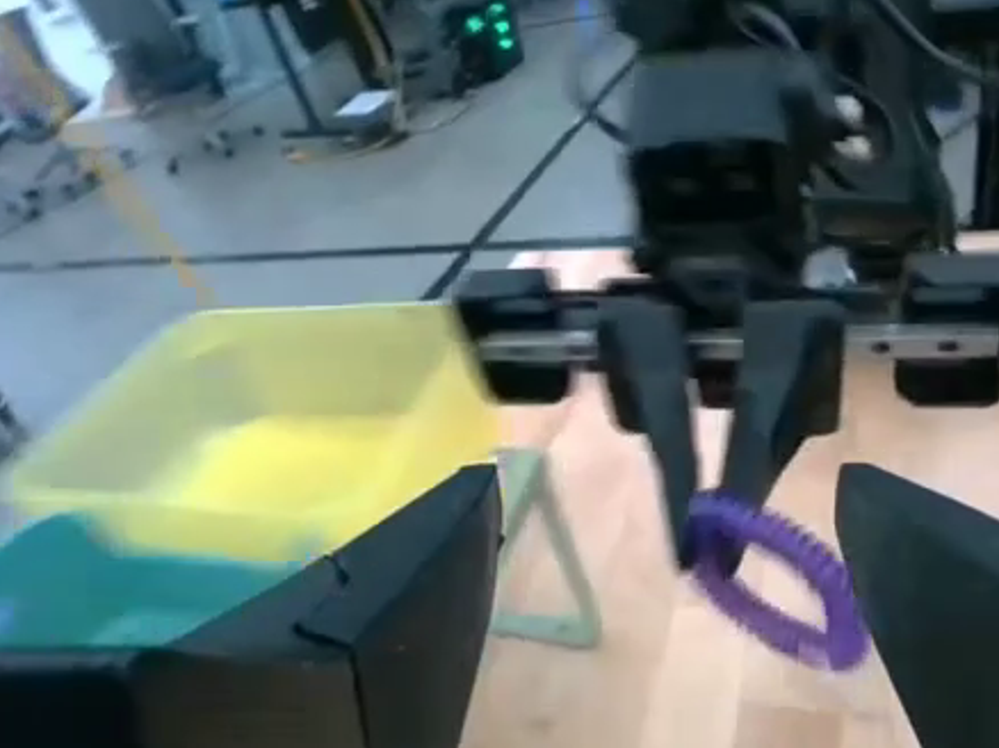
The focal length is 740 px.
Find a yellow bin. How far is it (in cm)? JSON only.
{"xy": [286, 418], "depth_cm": 40.4}
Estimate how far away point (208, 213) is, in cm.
381.2
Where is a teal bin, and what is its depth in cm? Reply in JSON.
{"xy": [67, 591], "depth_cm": 29.2}
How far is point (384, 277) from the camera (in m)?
2.78
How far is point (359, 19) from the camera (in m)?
4.07
